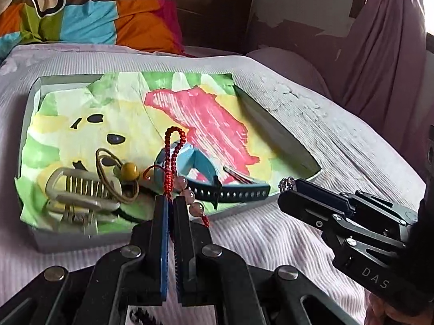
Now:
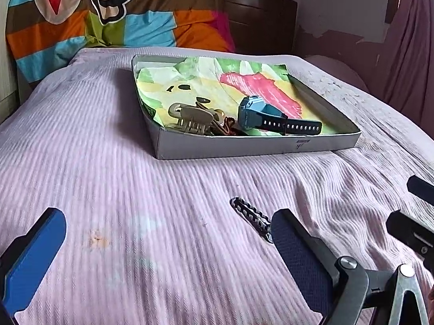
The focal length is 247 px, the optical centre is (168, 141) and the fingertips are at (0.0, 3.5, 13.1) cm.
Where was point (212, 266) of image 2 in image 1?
out of view
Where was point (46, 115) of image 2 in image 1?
out of view
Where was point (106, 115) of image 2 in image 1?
out of view
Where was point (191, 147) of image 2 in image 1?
[76, 242]
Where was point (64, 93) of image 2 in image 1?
out of view
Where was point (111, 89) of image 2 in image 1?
out of view
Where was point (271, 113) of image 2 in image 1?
[200, 171]
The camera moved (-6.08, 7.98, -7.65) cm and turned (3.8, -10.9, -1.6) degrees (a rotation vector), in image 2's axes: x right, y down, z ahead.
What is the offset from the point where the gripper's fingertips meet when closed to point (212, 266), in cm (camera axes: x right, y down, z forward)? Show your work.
Same point in image 1: out of view, so can't triangulate
Estimated depth ≈ 14.5 cm
Right of the camera ≈ 2.8 cm
Down from the camera ≈ 8.2 cm
Offset = (right, down, depth) - fingertips = (2.8, 8.2, 14.5) - (0.0, 3.5, 13.1) = (2.8, 4.7, 1.4) cm
Between the fingers? no
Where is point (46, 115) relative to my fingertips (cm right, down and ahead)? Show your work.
Same point in image 1: out of view, so can't triangulate
Estimated depth ≈ 23.9 cm
Right of the camera ≈ -13.0 cm
Down from the camera ≈ -2.7 cm
Offset = (right, down, depth) - fingertips = (-13.0, -2.7, 23.9) - (0.0, 3.5, 13.1) = (-13.0, -6.2, 10.8) cm
Between the fingers? no
